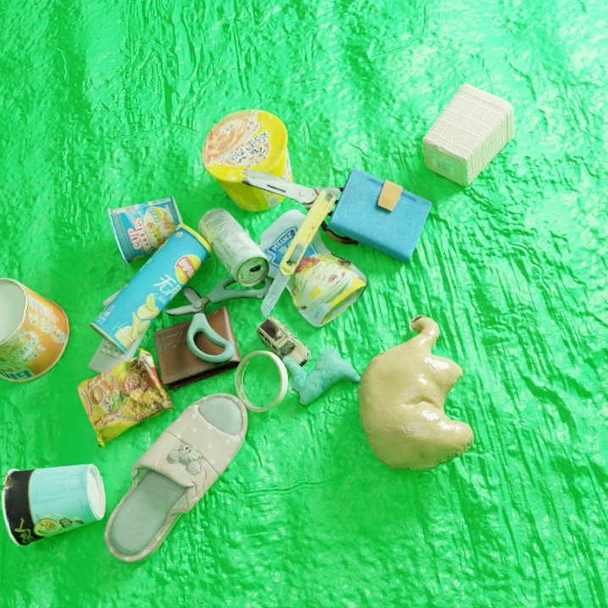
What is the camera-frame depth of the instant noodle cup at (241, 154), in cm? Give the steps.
Edge pixels: (247, 109), (246, 210)
Physical span across the line of sight ~ 16.2 cm
Span in pixels = sqrt((247 - 246)**2 + (210 - 109)**2) = 101 px
Focal length ~ 770 px
Distance from the camera = focal length * physical span / span in pixels = 770 * 16.2 / 101 = 123.5 cm
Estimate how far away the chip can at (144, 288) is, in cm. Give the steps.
Edge pixels: (201, 235), (105, 339)
Physical span across the line of sight ~ 21.6 cm
Span in pixels = sqrt((201 - 105)**2 + (339 - 235)**2) = 142 px
Distance from the camera = focal length * physical span / span in pixels = 770 * 21.6 / 142 = 117.1 cm
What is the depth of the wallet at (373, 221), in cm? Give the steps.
Edge pixels: (339, 196), (421, 232)
Physical span across the line of sight ~ 13.2 cm
Span in pixels = sqrt((421 - 339)**2 + (232 - 196)**2) = 90 px
Distance from the camera = focal length * physical span / span in pixels = 770 * 13.2 / 90 = 112.9 cm
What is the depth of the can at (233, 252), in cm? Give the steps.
Edge pixels: (207, 211), (261, 282)
Physical span across the line of sight ~ 13.7 cm
Span in pixels = sqrt((261 - 207)**2 + (282 - 211)**2) = 89 px
Distance from the camera = focal length * physical span / span in pixels = 770 * 13.7 / 89 = 118.5 cm
